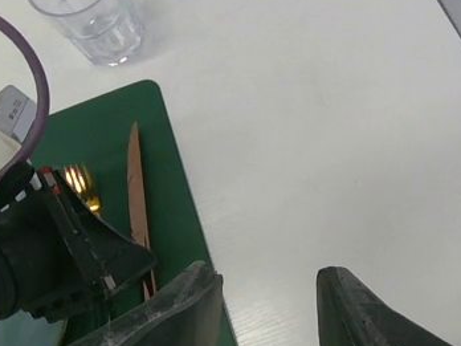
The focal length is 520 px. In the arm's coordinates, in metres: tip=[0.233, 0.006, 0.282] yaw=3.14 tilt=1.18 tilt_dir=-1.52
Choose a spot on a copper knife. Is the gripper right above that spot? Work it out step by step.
Copper knife: at (138, 215)
Where the gripper would land: (311, 339)
Error right in the image ~ -0.147 m
Error up in the image ~ 0.104 m
Image right, in the arm's axes = (cos(yaw), sin(yaw)) = (cos(3.14), sin(3.14)) = (-1.000, 0.002)
Image up, in the arm's axes = (-sin(yaw), cos(yaw)) = (-0.002, -1.000)
Move = error right * image right + error up * image up = -0.147 * (-1.000, 0.002) + 0.104 * (-0.002, -1.000) = (0.147, -0.104) m
Target = tip + move = (0.233, 0.006) + (0.147, -0.104) = (0.380, -0.098) m
Length of the move = sqrt(0.147**2 + (-0.104)**2) = 0.180 m
Lined up (within 0.02 m)? 0.180 >= 0.02, so no
